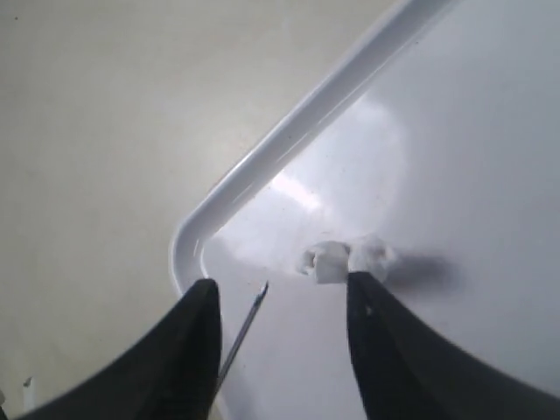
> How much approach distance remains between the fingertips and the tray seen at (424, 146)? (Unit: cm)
The tray seen at (424, 146) lies ahead of the gripper tips, along the gripper axis, by 8.2 centimetres.
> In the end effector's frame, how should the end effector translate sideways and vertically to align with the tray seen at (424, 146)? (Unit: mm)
To line the gripper up with the tray seen at (424, 146) in its own frame, it should move 63 millimetres to the right and 26 millimetres up.
